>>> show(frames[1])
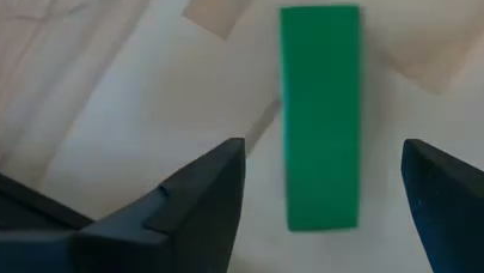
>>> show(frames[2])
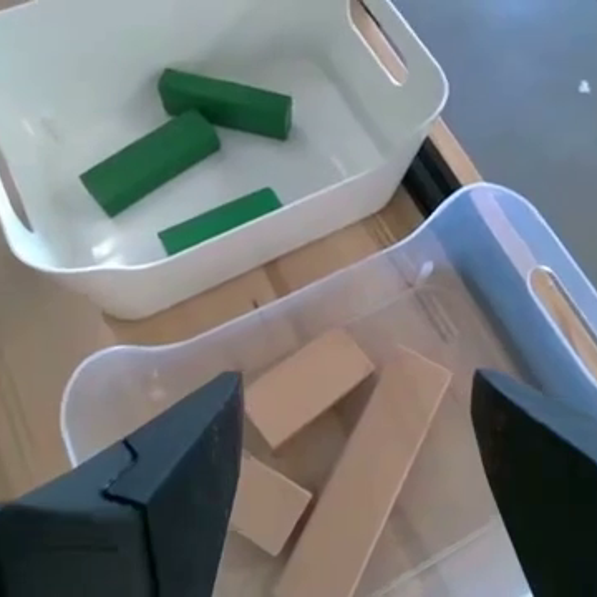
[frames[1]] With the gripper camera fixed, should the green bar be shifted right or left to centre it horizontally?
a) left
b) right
a)
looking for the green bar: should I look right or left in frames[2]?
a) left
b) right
a)
